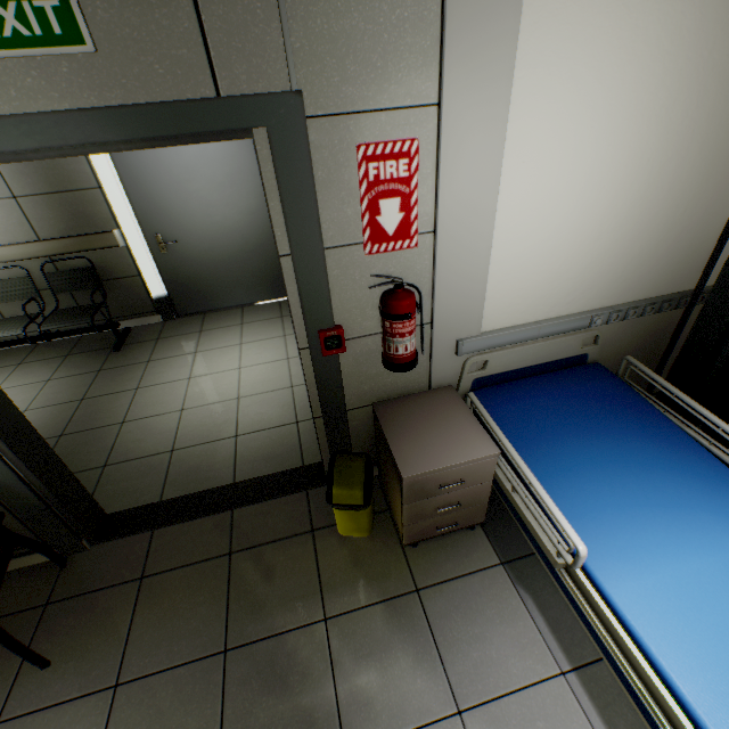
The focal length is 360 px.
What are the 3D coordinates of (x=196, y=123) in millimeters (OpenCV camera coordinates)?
(-582, -834, 1262)

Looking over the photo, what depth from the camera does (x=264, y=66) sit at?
1.24 metres

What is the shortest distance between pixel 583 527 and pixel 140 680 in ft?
7.11

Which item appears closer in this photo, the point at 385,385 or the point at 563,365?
the point at 385,385

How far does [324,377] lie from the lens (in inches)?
78.5

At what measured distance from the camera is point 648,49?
1.51 meters

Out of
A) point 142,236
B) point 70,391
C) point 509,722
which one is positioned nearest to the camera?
point 509,722

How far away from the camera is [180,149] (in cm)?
387

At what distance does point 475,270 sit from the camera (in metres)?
1.86

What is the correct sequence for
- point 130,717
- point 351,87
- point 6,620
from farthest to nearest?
1. point 6,620
2. point 130,717
3. point 351,87

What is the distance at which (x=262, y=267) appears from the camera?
15.6 feet

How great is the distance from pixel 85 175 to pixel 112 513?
3.48 metres

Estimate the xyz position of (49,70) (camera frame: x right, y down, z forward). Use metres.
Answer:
(-0.97, -0.91, 1.12)

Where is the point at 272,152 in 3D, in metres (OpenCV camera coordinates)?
(-0.34, -0.79, 1.36)

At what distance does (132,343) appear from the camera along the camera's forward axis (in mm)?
4391

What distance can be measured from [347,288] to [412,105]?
0.78 metres

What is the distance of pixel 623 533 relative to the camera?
1549 mm

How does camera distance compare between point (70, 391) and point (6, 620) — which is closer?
point (6, 620)

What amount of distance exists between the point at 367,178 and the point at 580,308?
5.02 feet

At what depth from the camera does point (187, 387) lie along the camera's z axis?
3584 millimetres

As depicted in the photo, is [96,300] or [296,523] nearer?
[296,523]

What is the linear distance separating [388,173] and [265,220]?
3347mm

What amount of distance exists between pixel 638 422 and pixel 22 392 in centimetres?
530
